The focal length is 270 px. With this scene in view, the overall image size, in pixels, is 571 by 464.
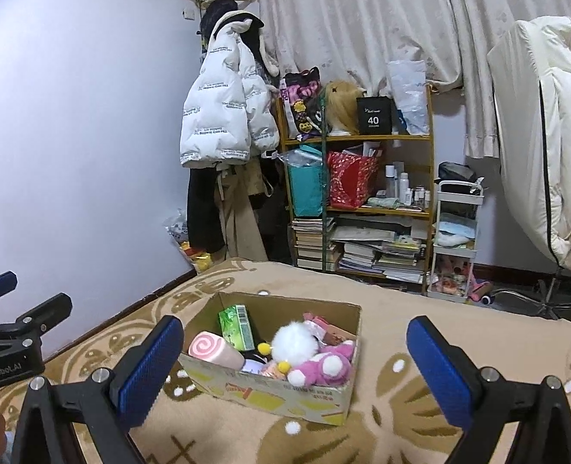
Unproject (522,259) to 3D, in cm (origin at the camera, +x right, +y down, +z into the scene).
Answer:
(125.8, 13.2, 99.1)

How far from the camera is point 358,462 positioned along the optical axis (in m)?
0.23

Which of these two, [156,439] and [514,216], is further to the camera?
[514,216]

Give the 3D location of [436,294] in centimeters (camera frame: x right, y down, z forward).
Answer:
(68.9, 28.0, 105.1)

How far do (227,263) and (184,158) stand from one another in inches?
19.08

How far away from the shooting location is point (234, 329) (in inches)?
15.59

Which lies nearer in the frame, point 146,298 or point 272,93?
point 272,93

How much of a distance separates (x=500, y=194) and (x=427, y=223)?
0.45 meters

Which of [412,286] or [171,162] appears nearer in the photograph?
[412,286]

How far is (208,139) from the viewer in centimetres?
98.5

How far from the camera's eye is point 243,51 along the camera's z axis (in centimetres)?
106.3

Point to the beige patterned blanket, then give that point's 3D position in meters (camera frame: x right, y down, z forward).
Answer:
(491, 343), at (0.375, 0.201, 0.347)

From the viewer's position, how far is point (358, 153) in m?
1.09

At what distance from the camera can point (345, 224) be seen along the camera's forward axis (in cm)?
128.3

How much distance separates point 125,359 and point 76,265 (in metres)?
1.33

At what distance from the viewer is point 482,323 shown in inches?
15.79

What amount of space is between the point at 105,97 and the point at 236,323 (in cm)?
132.0

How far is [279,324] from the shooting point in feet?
1.40
